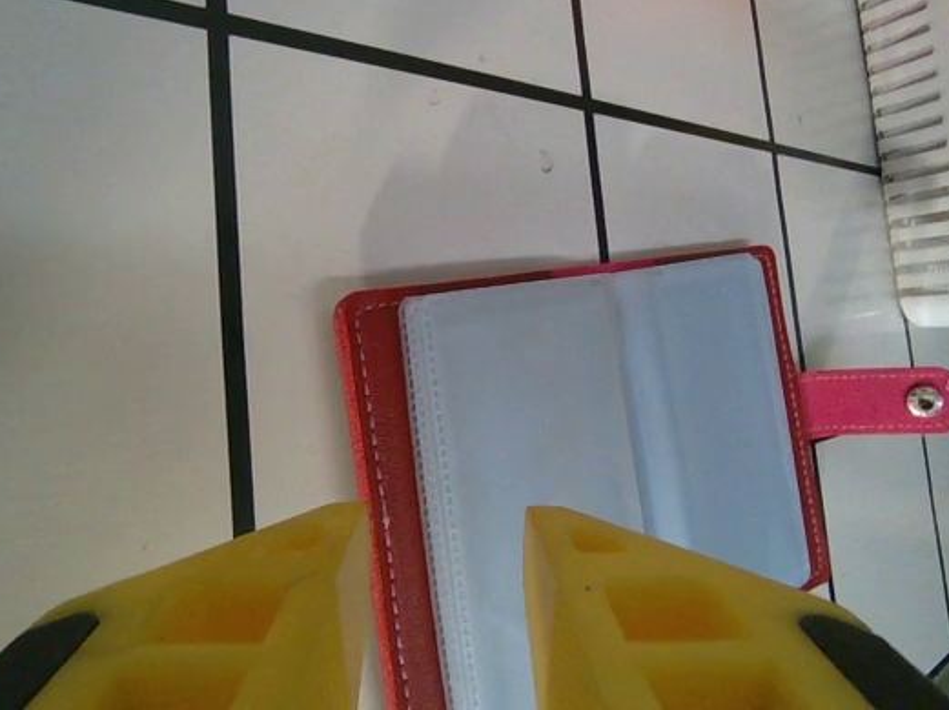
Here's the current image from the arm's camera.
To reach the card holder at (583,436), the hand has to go right.
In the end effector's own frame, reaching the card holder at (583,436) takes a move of 3.1 cm to the right, 2.9 cm down and 5.7 cm forward.
